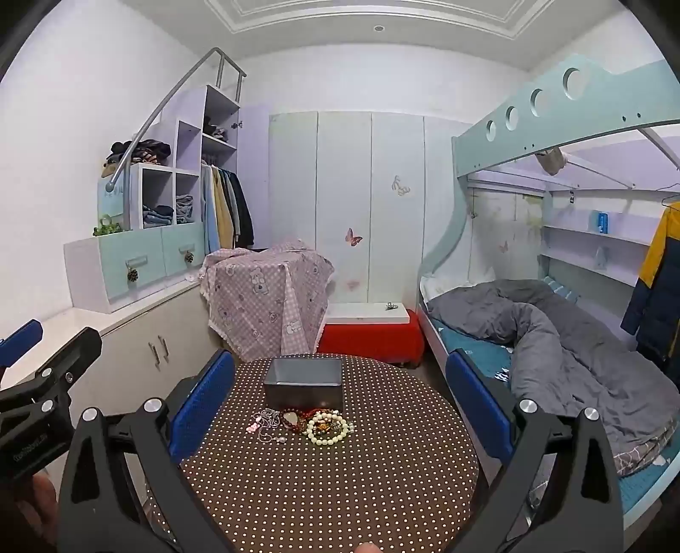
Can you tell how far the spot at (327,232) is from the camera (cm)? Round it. 189 cm, roughly.
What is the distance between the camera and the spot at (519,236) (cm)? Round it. 175 cm or so.
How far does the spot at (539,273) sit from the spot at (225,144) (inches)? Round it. About 105 in apart.
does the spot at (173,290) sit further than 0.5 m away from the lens Yes.
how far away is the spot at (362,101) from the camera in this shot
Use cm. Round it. Roughly 164 cm.
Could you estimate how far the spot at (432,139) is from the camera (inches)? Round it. Approximately 66 in.
